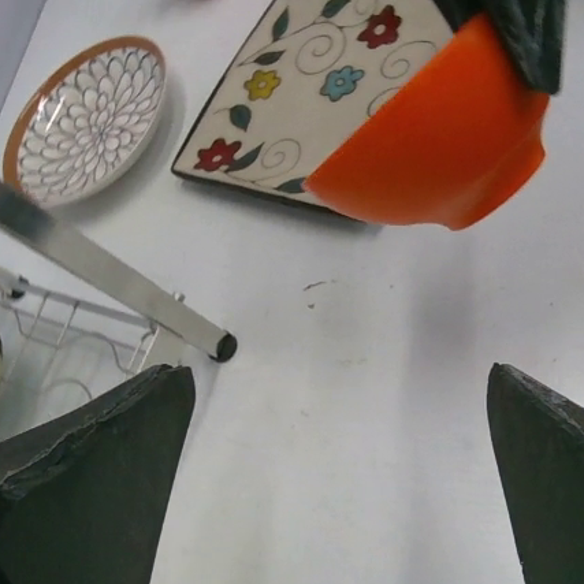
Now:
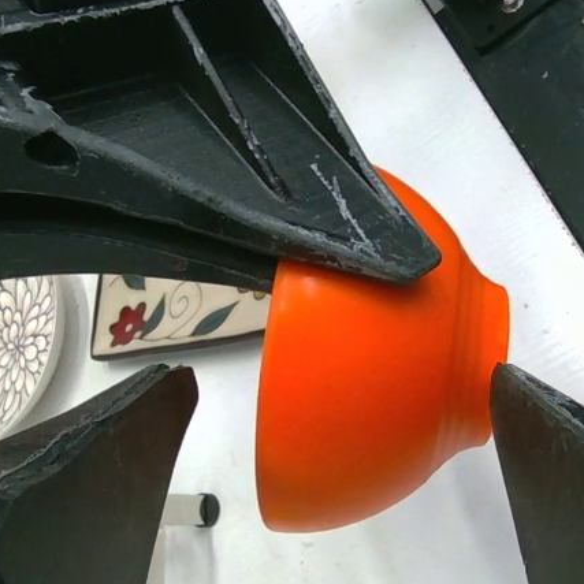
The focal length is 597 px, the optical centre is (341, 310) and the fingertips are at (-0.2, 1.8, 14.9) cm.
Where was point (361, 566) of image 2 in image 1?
[346, 451]
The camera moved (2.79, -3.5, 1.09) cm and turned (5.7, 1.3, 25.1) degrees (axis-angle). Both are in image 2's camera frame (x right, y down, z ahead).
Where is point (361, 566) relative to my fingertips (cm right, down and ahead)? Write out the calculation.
In image 1: (346, 451)
Lens distortion: small
With the camera's turn undone = (346, 451) rotated by (-5.7, -1.3, -25.1) degrees = (407, 500)
Disparity in y = 500 - 566 = -66 px
Pixels from centre = 500 - 310 = 190 px
Depth = (focal length × move down - pixels from centre × move ahead) / disparity = (597 × (-3.5) - 190 × 1.09) / (-66) = (-2089.5 - 207.1) / (-66) = -2296.6 / (-66) = 34.8 cm
Right of the camera = (x - centre x) × depth / focal length = (361 - 341) × 34.8 / 597 = 1.2 cm
Down from the camera = (y - centre y) × depth / focal length = (566 - 310) × 34.8 / 597 = 14.9 cm
From the fingertips = (right, down, depth) - fingertips = (1.2, 14.9, 34.8) - (-0.2, 1.8, 14.9) = (1.4, 13.1, 19.9) cm
Is that point where the fingertips would close? no
